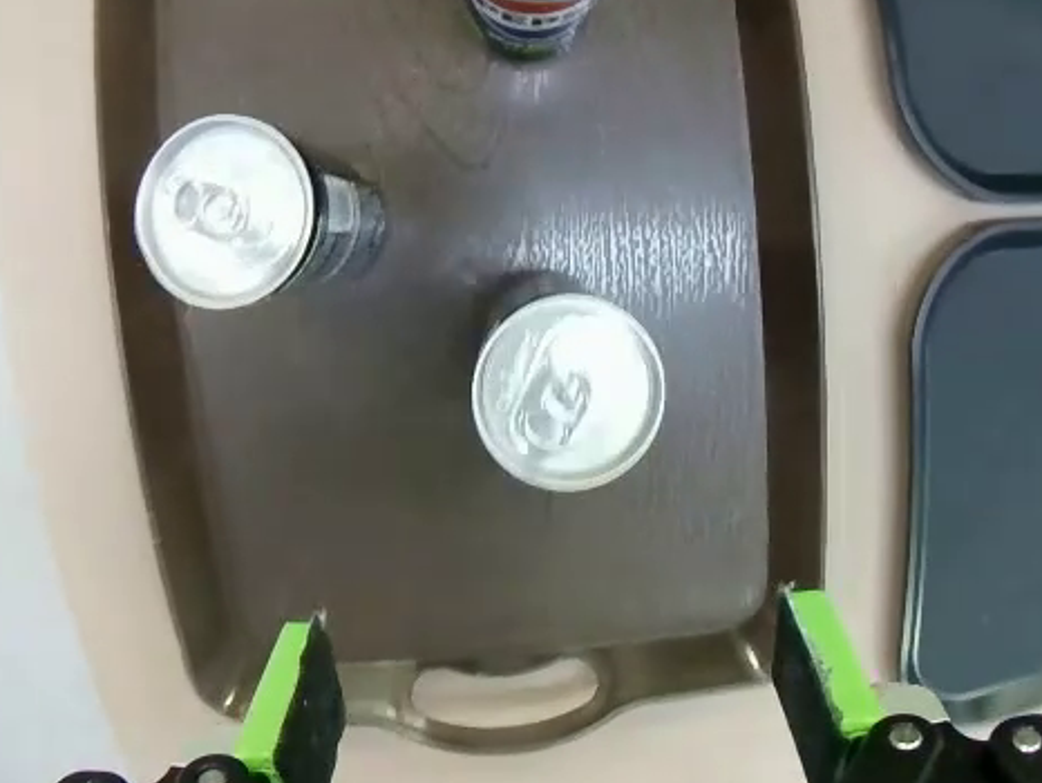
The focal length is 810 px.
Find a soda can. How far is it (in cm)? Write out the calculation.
Position in the image: (566, 397)
Edges: (537, 487), (600, 298)
Span in pixels = √((600 − 537)² + (487 − 298)²) = 199 px
True span ≈ 5.4 cm
Distance = focal length × true span / span in pixels = 810 × 5.4 / 199 = 22.0 cm
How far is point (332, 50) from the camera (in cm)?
30.9
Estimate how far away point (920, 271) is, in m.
0.333
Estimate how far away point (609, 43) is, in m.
0.311
